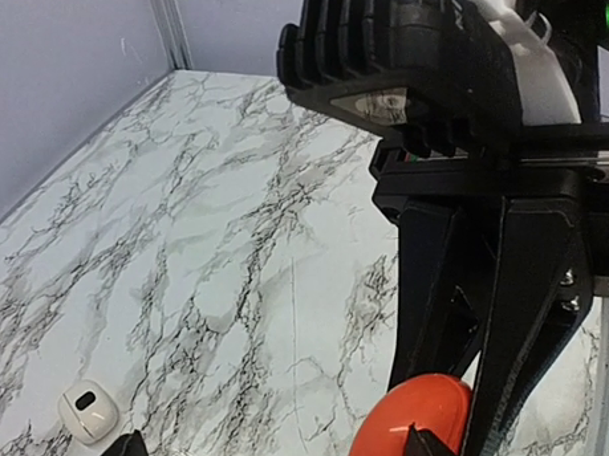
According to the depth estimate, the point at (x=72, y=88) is 62 centimeters from the camera.
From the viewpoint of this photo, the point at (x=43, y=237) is 49 centimeters away.
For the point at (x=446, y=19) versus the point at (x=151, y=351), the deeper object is the point at (x=151, y=351).
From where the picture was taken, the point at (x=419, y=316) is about 13 centimeters away.
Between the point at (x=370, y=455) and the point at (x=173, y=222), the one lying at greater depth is the point at (x=173, y=222).
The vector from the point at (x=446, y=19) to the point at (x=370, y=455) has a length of 10 centimeters.
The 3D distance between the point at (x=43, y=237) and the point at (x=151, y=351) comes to 24 centimeters.
